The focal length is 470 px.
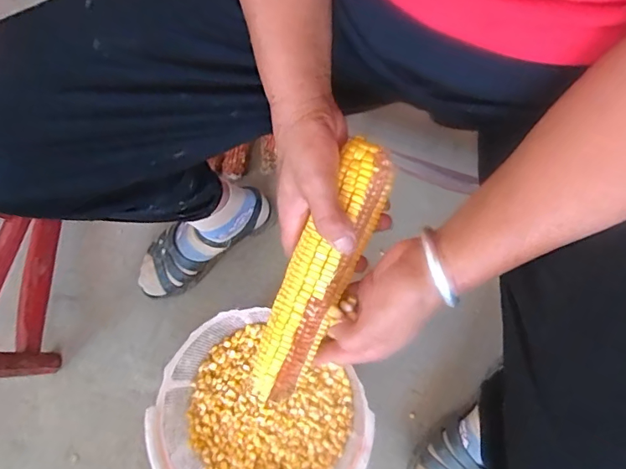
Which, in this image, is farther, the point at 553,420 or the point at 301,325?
the point at 301,325

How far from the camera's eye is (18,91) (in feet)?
1.07

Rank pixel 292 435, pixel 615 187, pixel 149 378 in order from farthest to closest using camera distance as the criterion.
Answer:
pixel 149 378 > pixel 292 435 > pixel 615 187

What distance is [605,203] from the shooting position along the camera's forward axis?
0.842ft

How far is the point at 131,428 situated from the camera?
0.72 metres

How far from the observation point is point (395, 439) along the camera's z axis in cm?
69.2

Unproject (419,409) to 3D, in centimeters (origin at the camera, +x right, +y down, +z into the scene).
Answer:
(16.1, 26.3, 69.0)

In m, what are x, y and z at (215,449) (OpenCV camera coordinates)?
(-0.136, 0.303, 0.668)

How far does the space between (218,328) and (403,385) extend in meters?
0.29

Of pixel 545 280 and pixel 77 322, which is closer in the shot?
pixel 545 280

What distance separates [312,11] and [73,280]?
61.8cm

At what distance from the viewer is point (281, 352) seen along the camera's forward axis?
0.36 meters

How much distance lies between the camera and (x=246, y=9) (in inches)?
13.21

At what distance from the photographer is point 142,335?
75.9cm

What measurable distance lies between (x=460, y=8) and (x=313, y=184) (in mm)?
148

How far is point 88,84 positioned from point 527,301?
1.078 feet

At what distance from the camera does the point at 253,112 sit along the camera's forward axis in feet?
1.29

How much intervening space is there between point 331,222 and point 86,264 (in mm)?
587

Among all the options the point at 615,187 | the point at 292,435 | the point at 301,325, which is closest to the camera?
the point at 615,187

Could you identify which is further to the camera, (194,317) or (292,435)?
(194,317)

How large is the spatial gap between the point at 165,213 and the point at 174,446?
34.5 centimetres

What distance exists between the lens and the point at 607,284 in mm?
259

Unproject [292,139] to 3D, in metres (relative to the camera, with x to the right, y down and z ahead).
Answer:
(-0.014, -0.067, 0.332)
